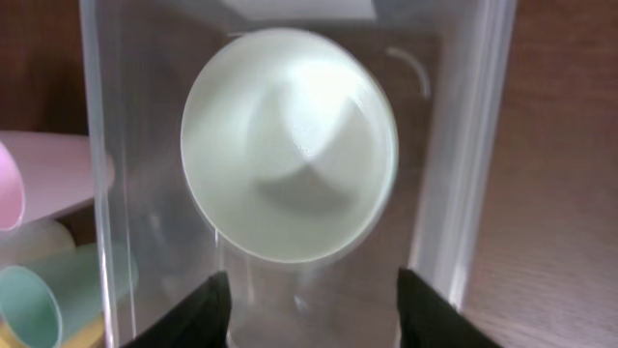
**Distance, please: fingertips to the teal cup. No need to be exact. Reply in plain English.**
The gap from the gripper tips to the teal cup is around 245 millimetres.

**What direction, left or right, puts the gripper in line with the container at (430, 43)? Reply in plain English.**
The container lies to the gripper's right.

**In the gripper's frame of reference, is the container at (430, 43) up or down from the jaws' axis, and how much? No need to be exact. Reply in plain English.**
In the end effector's frame, the vertical correction needed to align with the container at (430, 43) is 64 millimetres up.

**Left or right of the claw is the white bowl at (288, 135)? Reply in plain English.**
In the photo, the white bowl is found to the left of the gripper.

